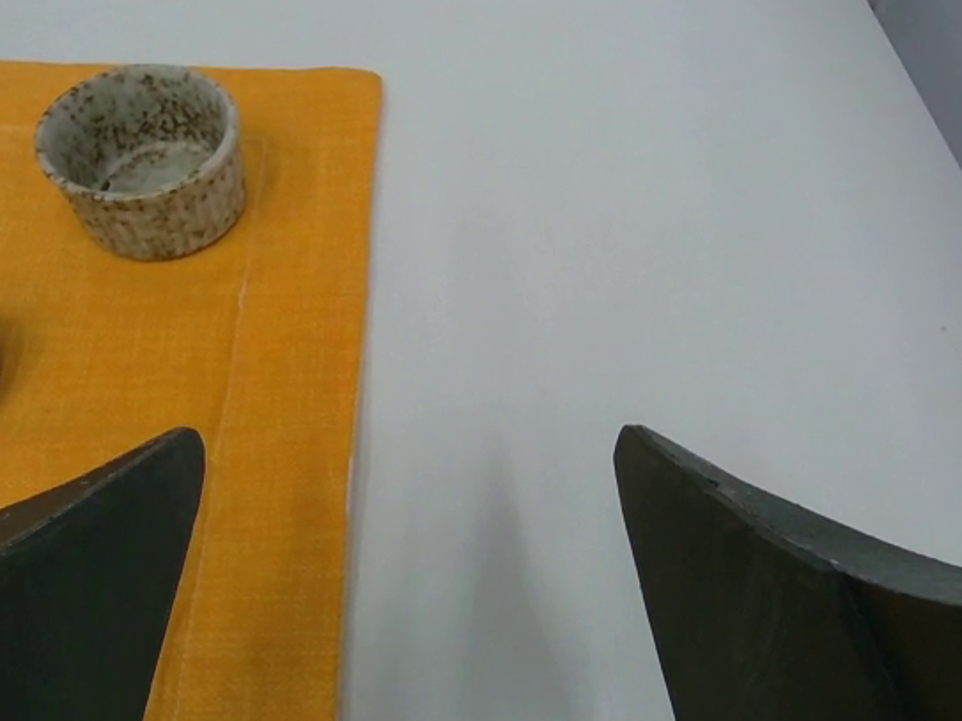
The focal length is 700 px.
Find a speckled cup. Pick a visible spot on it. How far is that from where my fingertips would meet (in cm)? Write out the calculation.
Where the fingertips would meet: pixel (409, 445), depth: about 14.9 cm
Speckled cup: pixel (137, 142), depth: about 28.7 cm
Ahead = object depth - fingertip depth = 28.7 - 14.9 = 13.8 cm
Right of the fingertips: about -11.7 cm
Down from the fingertips: about -10.7 cm
Total distance = sqrt(ahead^2 + right^2 + down^2) = sqrt(13.8^2 + (-11.7)^2 + (-10.7)^2) = 21.0 cm
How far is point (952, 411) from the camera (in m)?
0.248
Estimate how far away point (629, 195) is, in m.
0.296
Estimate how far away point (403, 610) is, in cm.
20.4
